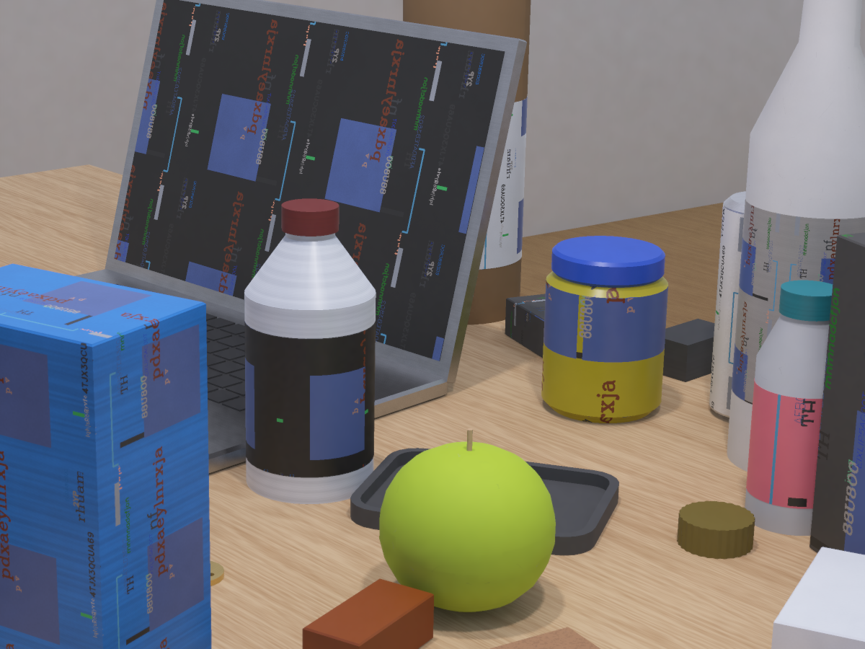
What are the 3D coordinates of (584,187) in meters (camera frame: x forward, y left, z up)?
(4.201, -0.352, 0.317)

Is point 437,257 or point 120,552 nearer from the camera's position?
point 120,552

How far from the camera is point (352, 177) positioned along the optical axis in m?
1.190

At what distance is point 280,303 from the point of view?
3.061 ft

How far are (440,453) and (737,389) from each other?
252mm

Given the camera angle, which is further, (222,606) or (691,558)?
(691,558)

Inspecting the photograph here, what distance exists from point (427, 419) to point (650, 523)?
19.1 centimetres

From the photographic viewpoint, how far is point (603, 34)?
4.120 meters

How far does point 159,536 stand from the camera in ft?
2.286

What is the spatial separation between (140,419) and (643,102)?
366.5cm

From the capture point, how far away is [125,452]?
67.0 cm

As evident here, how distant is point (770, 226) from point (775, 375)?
0.319 feet

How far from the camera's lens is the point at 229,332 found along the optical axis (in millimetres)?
1205

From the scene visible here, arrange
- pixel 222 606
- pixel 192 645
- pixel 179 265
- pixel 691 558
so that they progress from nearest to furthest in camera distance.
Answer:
pixel 192 645 → pixel 222 606 → pixel 691 558 → pixel 179 265

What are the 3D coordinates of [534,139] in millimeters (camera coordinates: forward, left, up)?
(4071, -228, 414)

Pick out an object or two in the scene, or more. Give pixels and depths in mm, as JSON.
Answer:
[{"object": "jar", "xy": [605, 329], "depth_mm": 1066}]

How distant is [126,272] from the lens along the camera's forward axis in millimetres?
1335

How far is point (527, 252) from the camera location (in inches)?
157.41
